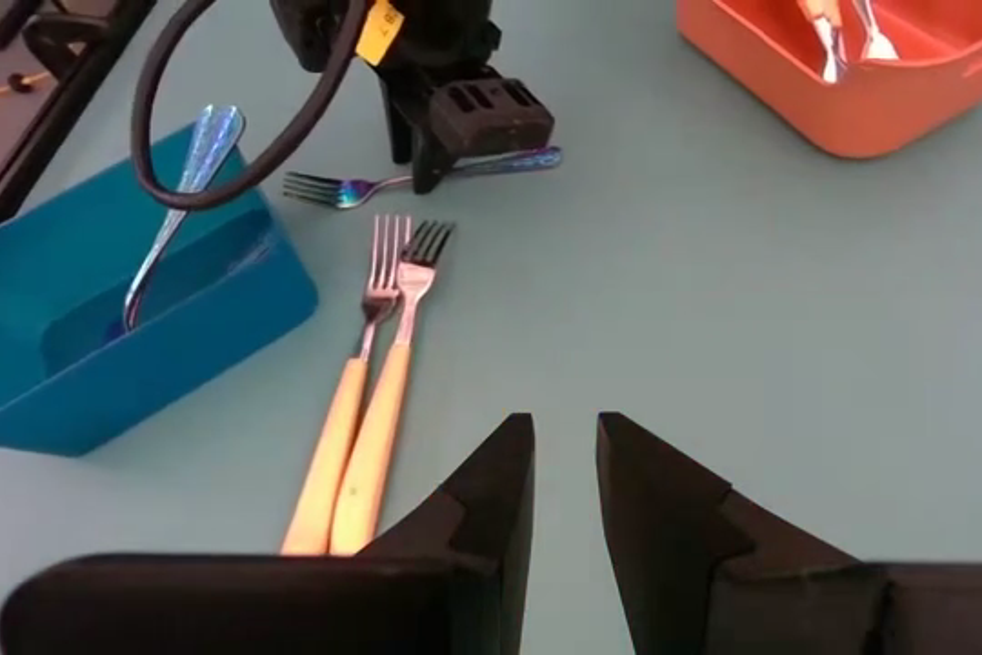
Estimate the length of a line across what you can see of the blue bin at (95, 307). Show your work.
Actual span ≈ 13.7 cm
Endpoints: (42, 205), (150, 413)
Span in the image = √((150 - 42)² + (413 - 205)²) = 234 px
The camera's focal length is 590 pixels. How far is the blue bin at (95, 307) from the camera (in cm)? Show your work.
Distance = focal length · actual span / span in the image = 590 · 13.7 / 234 = 34.5 cm
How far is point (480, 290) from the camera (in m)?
0.337
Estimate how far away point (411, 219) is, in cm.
37.0
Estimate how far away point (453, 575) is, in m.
0.035
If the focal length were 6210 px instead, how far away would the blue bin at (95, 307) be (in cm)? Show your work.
Distance = focal length · actual span / span in the image = 6210 · 13.7 / 234 = 363.6 cm
